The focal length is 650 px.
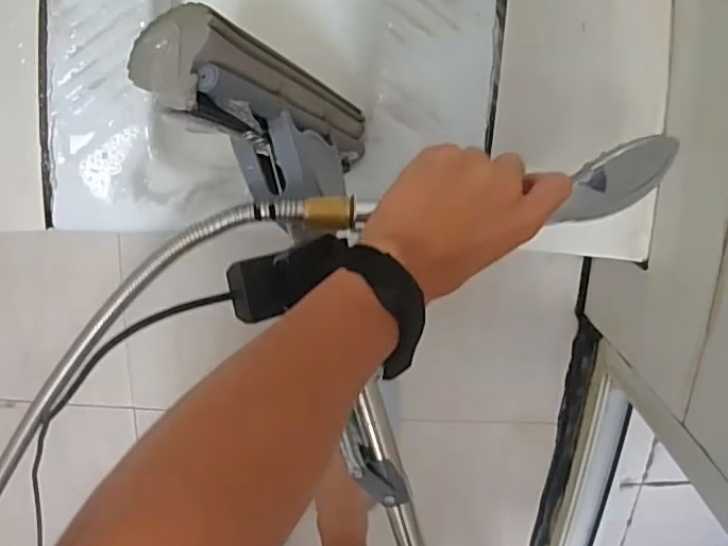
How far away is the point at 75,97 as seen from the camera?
56.5 centimetres

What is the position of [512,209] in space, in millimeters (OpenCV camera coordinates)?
(80, -35, 347)

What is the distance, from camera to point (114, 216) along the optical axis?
604 mm

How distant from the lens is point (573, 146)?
1.938 ft

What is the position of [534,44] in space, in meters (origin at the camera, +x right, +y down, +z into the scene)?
(0.158, -0.215, 0.568)

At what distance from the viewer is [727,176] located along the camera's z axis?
0.48 metres

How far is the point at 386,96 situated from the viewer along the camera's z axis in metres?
0.58

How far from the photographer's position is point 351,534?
71.7 centimetres

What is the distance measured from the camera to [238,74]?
14.88 inches

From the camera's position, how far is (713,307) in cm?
49.4

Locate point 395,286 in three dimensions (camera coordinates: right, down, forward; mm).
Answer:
(15, 7, 309)

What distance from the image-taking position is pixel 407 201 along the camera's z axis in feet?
1.12
